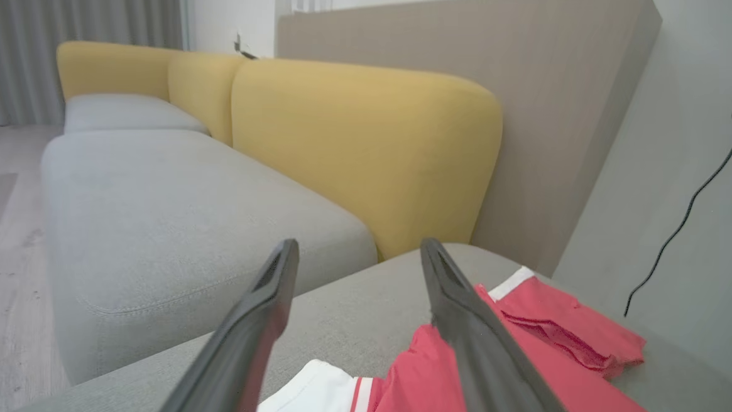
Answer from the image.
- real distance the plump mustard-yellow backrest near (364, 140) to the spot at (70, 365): 67.7 centimeters
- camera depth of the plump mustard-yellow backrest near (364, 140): 77.1 centimeters
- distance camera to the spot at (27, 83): 226.3 centimeters
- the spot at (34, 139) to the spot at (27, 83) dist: 68.3 centimeters
